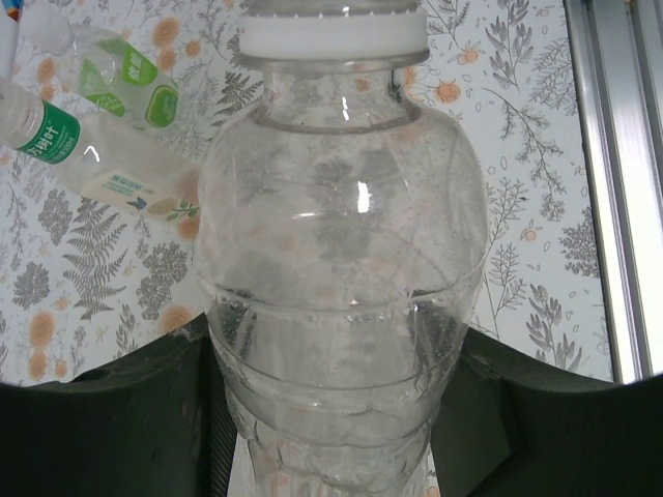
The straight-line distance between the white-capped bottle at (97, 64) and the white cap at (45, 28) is 4 centimetres.
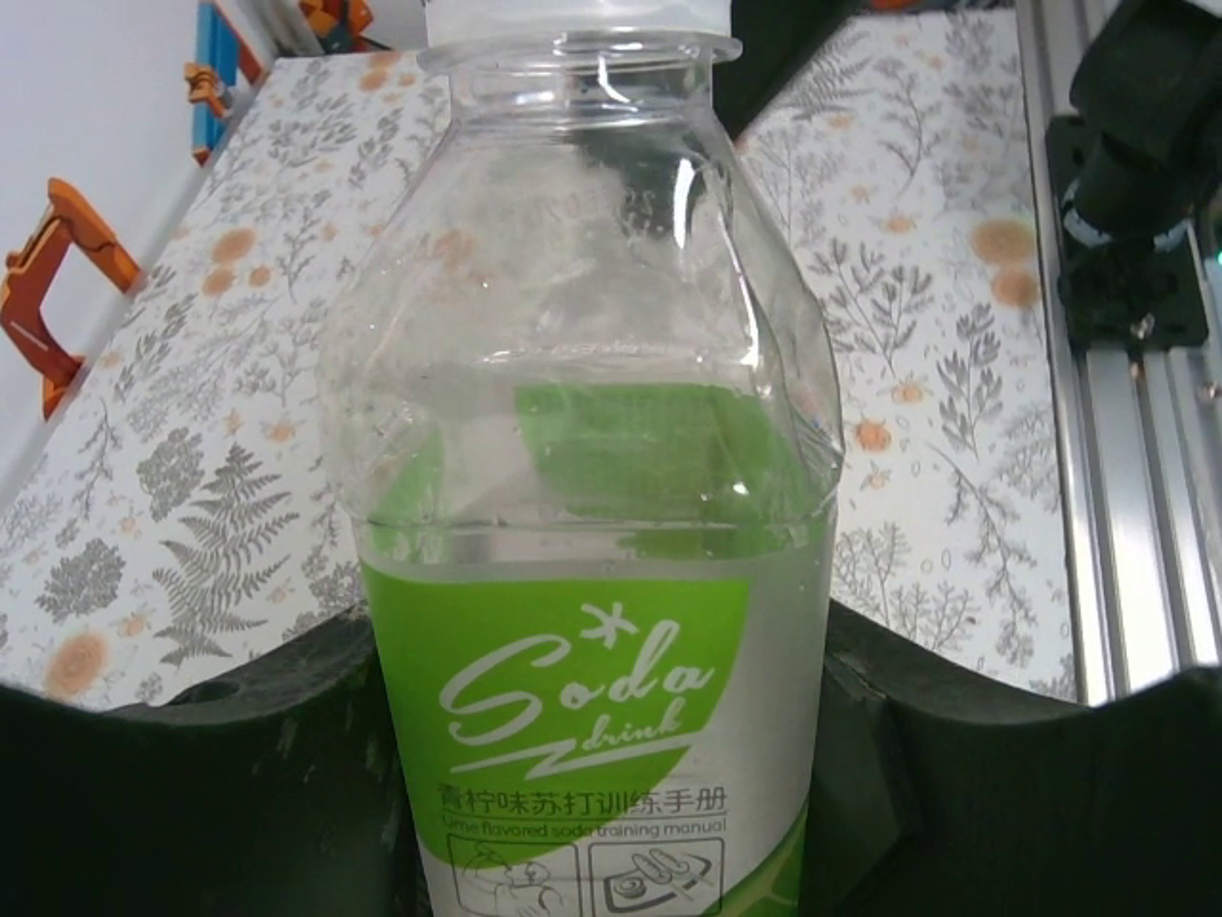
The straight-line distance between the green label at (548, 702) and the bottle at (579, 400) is 3 centimetres.
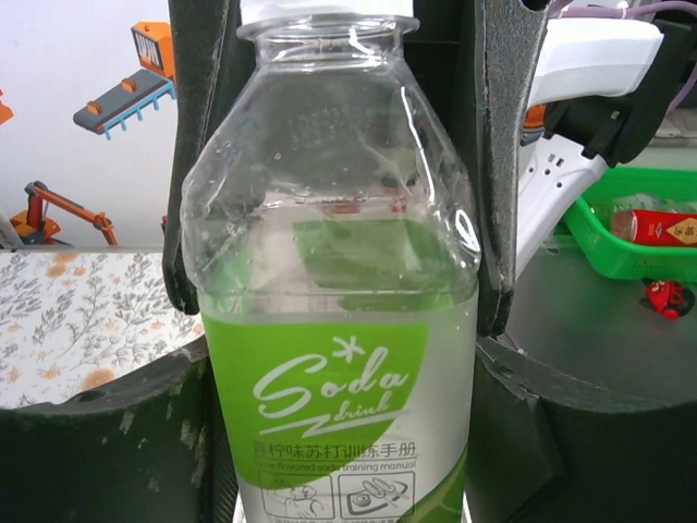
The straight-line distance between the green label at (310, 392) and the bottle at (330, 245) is 3 centimetres.
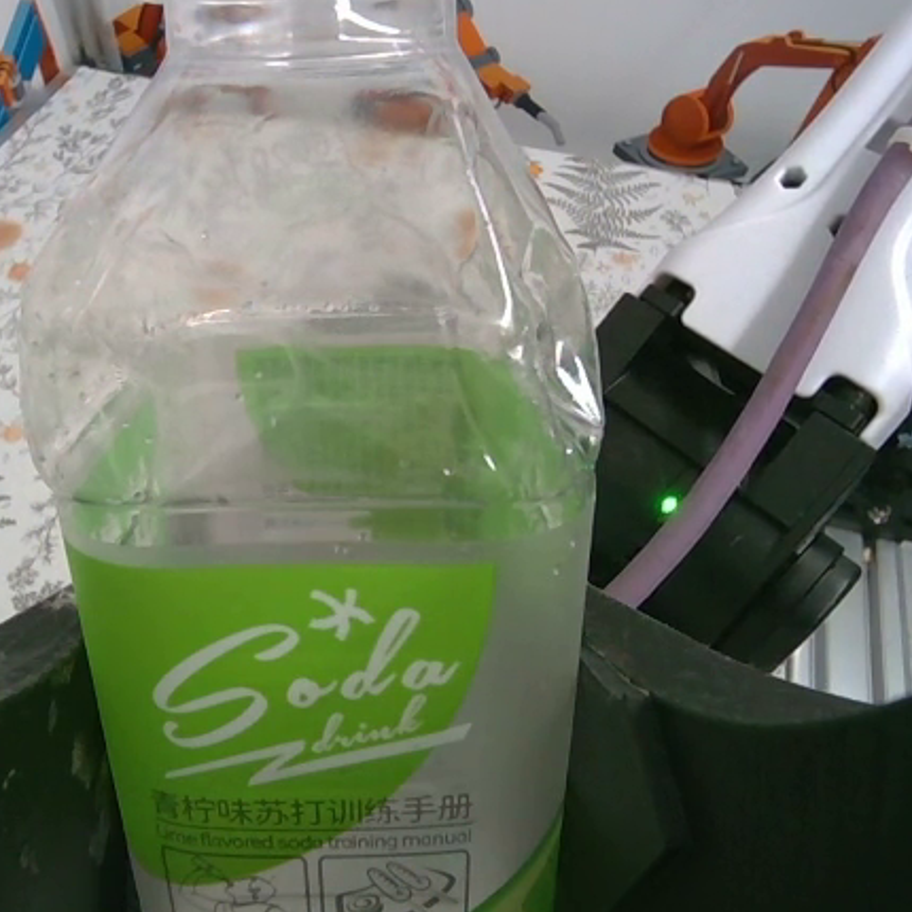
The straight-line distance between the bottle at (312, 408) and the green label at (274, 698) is 3 centimetres.
